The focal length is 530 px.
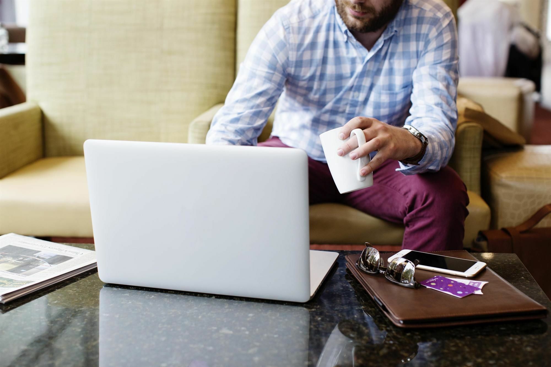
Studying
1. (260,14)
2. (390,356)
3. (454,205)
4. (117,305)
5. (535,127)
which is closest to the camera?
(390,356)

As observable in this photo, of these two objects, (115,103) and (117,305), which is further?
(115,103)

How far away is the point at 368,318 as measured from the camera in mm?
732

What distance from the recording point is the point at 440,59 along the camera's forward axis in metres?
1.34

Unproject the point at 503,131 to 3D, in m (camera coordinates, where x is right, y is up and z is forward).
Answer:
(0.70, 0.16, 1.62)

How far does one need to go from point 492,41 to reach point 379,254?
14.3 feet

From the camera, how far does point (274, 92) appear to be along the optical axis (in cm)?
137

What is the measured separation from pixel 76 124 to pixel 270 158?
1.41 m

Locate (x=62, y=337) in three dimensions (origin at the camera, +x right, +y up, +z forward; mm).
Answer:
(-284, -205, 705)

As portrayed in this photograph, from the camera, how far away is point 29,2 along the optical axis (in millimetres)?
1938

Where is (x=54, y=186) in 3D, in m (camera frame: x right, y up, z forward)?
(-0.65, -0.01, 1.56)

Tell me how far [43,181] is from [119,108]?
0.41 metres

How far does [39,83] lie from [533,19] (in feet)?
17.2

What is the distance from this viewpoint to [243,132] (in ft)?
4.45

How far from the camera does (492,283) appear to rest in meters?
0.78

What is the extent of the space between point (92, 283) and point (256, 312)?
0.30m

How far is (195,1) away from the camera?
1857 millimetres

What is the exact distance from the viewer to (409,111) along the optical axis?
52.7 inches

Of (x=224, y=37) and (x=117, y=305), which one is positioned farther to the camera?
(x=224, y=37)

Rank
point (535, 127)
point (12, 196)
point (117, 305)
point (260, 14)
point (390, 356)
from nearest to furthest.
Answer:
1. point (390, 356)
2. point (117, 305)
3. point (12, 196)
4. point (260, 14)
5. point (535, 127)

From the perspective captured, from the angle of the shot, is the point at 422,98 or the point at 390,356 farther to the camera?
the point at 422,98

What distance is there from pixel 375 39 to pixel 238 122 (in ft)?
1.39

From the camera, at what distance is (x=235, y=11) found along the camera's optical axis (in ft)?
6.18
